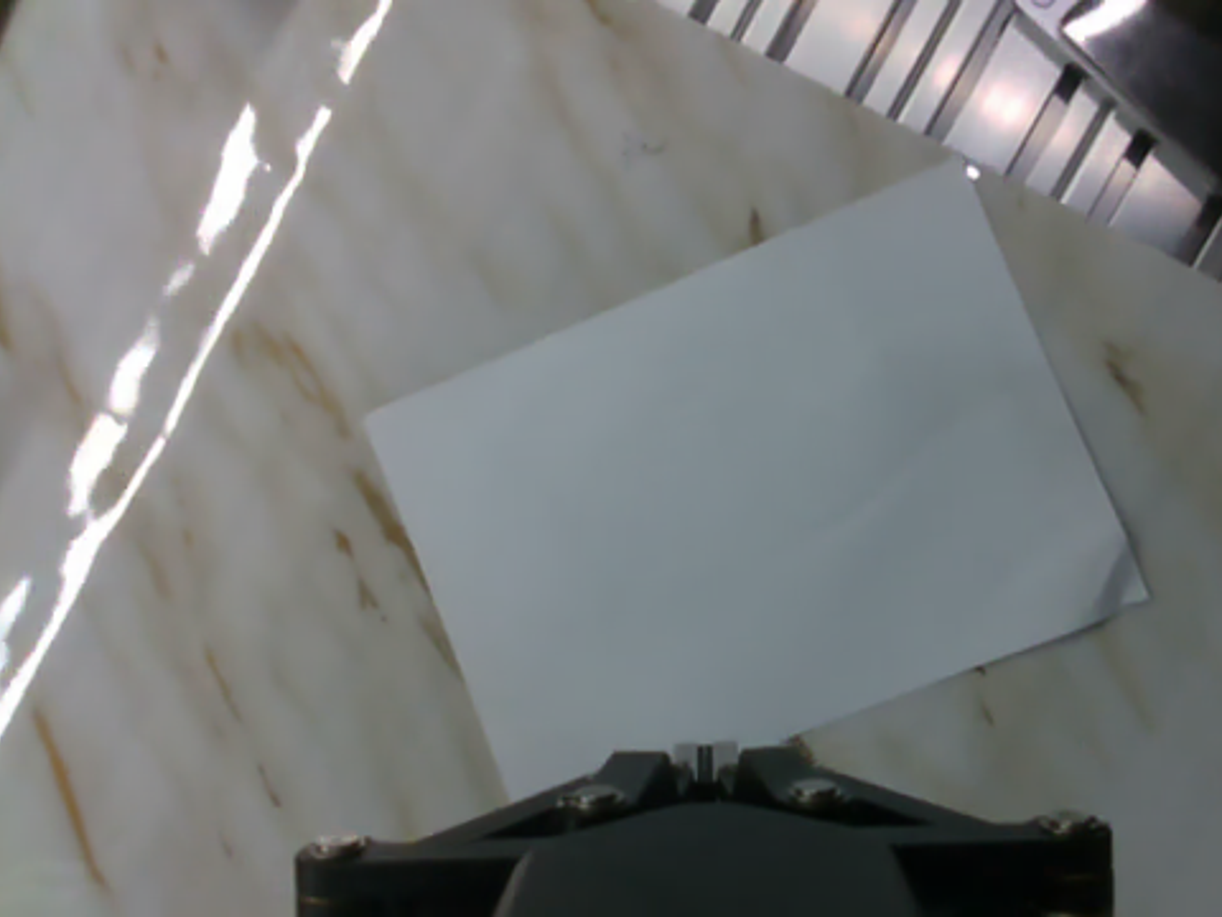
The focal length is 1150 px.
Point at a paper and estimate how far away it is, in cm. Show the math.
Location: (754, 500)
Edge pixels: (447, 623), (1052, 380)
Apparent span = √((1052 − 447)² + (623 − 380)²) = 652 px
Real span ≈ 29.3 cm
Distance from the camera = focal length × real span / apparent span = 1150 × 29.3 / 652 = 51.7 cm
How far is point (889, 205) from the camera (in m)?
0.509
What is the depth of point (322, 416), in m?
0.540
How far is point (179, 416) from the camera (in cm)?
54.9
